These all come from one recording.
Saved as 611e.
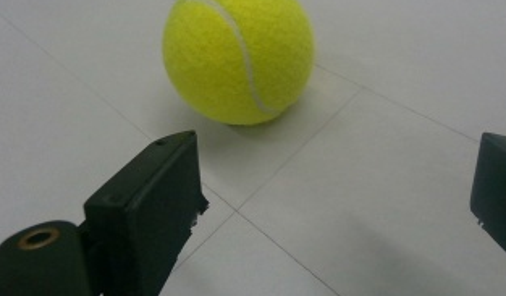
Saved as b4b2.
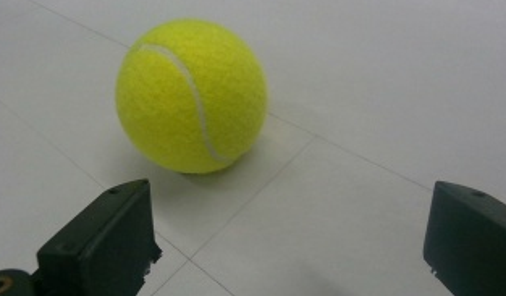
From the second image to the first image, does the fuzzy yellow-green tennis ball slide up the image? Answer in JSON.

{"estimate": "yes"}

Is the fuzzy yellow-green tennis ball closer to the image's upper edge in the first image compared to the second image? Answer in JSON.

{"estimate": "yes"}

